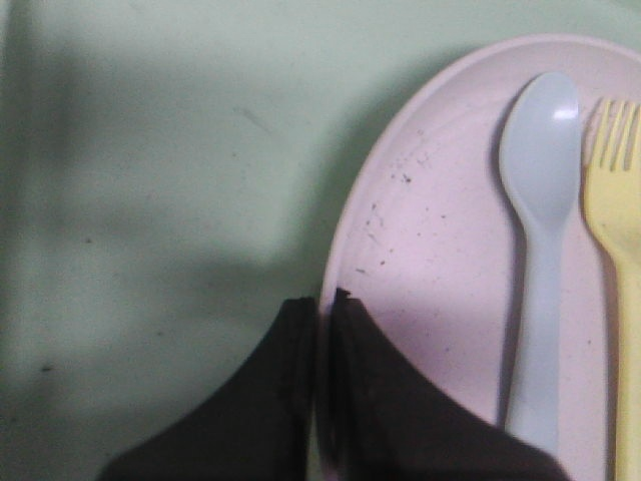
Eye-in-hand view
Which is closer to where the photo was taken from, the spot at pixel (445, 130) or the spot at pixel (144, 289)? the spot at pixel (144, 289)
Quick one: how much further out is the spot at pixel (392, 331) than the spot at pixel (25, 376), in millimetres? about 43 millimeters
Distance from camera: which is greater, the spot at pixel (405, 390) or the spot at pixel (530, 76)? the spot at pixel (530, 76)
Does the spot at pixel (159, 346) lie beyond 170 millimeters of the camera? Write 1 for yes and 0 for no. 0
